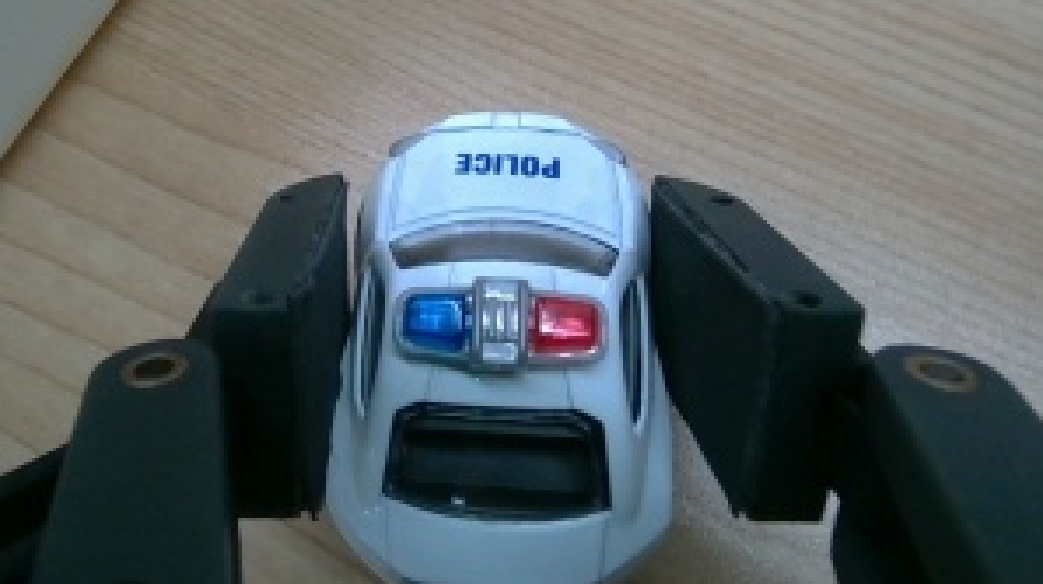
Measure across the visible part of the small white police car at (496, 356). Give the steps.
Physical span ≈ 3.6 cm
Edges: (344, 356), (656, 356)
Span in the image = 656 − 344 = 312 px
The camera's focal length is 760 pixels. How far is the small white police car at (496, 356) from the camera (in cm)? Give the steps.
Depth = focal length × physical span / span in the image = 760 × 3.6 / 312 = 8.8 cm
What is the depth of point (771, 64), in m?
0.128
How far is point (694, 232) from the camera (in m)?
0.084
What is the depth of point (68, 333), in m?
0.121
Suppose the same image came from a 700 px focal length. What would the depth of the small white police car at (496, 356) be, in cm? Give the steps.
Depth = focal length × physical span / span in the image = 700 × 3.6 / 312 = 8.1 cm
